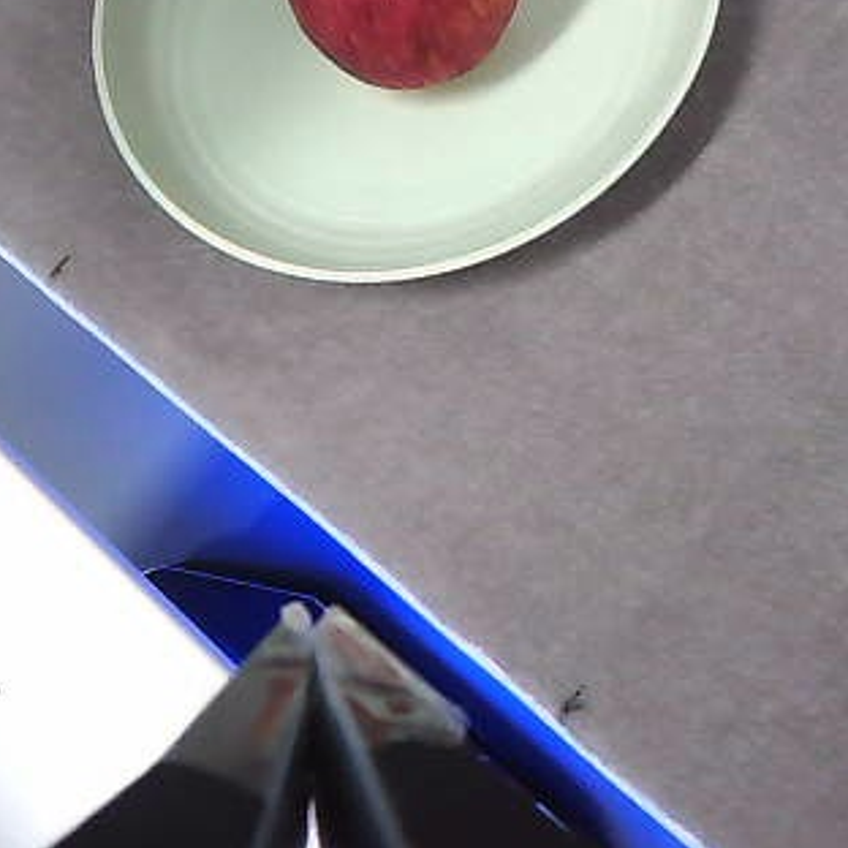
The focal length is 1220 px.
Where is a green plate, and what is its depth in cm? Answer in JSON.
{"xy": [322, 175], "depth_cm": 39.8}
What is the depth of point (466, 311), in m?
0.38
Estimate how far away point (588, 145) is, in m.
0.37
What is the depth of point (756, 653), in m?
0.33
